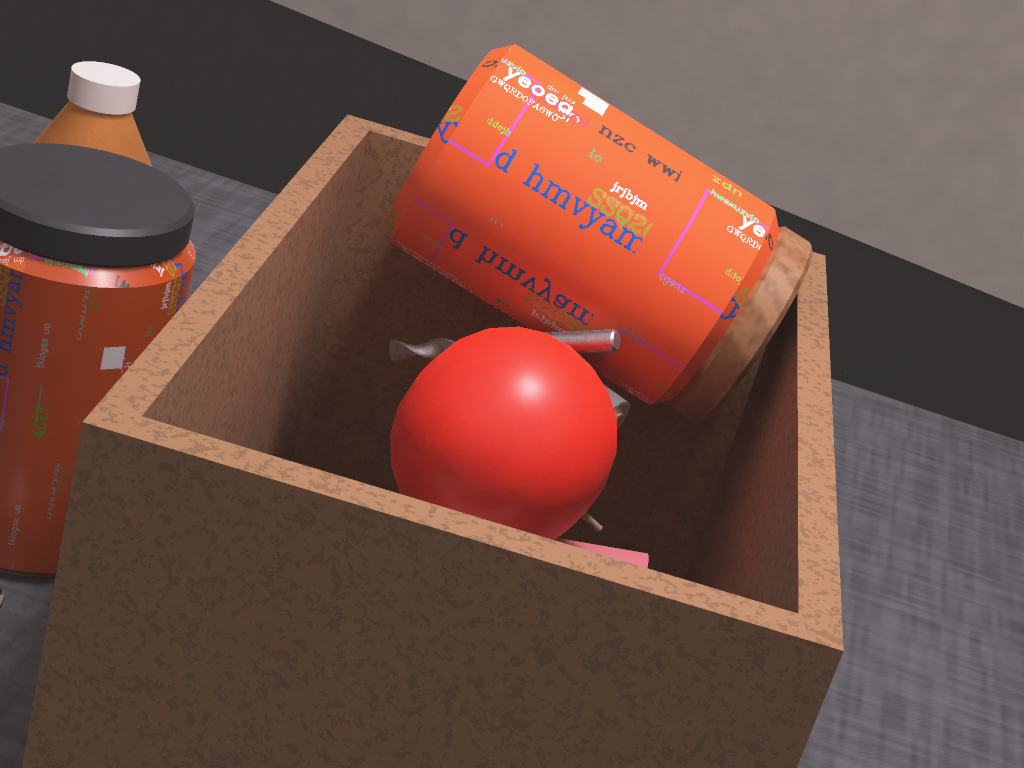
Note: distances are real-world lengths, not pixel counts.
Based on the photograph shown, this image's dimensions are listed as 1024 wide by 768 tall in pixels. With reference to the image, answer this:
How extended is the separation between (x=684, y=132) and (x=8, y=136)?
8.350ft

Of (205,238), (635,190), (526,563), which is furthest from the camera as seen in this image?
(205,238)

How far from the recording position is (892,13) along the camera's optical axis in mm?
3276

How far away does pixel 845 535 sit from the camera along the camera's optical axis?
89.4cm

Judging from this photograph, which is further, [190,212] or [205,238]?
[205,238]

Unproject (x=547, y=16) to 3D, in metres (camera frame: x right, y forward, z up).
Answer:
(0.070, 3.585, 0.724)

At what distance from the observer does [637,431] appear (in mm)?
757

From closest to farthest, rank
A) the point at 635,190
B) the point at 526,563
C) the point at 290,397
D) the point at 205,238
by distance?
the point at 526,563 → the point at 635,190 → the point at 290,397 → the point at 205,238

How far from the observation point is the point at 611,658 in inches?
18.32

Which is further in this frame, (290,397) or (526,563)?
(290,397)

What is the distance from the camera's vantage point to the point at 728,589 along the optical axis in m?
0.622

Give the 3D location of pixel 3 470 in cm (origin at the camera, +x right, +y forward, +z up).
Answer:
(-18.5, 66.2, -3.2)

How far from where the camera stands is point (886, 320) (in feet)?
10.078

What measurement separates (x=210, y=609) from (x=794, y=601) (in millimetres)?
153

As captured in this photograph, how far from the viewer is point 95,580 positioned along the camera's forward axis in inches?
18.83

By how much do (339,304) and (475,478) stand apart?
18.3cm

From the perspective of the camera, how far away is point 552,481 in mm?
594

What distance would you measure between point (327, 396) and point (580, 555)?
324 mm

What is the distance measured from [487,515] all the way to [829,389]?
0.397 feet

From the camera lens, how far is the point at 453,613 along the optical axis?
46.7 cm

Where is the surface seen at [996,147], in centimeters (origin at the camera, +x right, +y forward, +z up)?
(86.8, 325.8, 42.4)

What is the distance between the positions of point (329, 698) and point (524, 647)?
0.184ft
